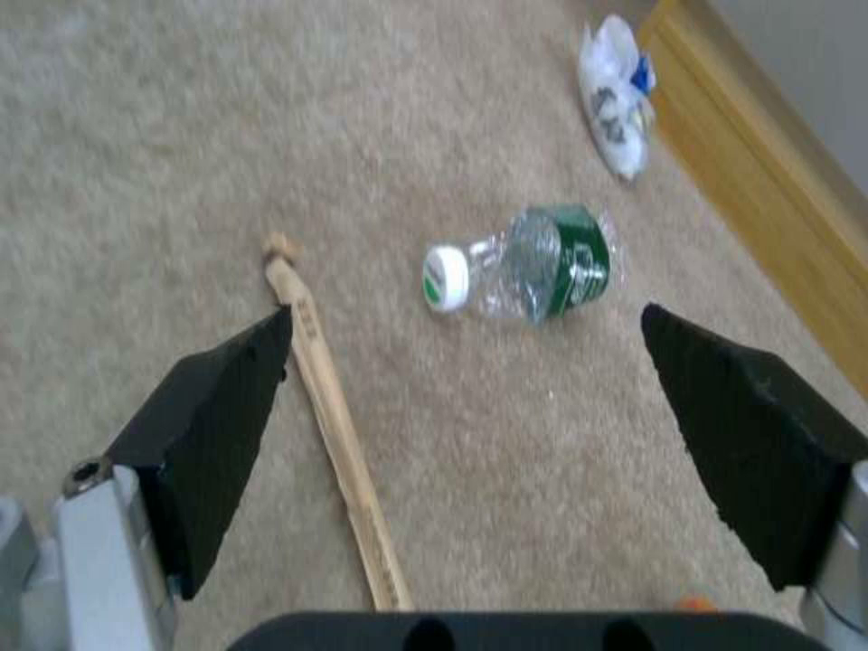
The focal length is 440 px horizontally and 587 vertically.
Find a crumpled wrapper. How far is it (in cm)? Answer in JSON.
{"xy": [617, 94], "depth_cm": 50.1}
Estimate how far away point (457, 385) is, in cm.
30.4
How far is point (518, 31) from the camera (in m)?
0.540
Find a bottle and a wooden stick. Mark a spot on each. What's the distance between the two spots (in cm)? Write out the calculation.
Bottle: pixel (524, 266), depth ≈ 32.6 cm
Wooden stick: pixel (339, 434), depth ≈ 23.9 cm
Gap across the image ≈ 14.1 cm
Depth gap = 32.6 − 23.9 = 8.7 cm
Straight-line distance = √(gap across the image² + depth gap²) = √(14.1² + 8.7²) = 16.6 cm
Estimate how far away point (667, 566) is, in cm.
33.2
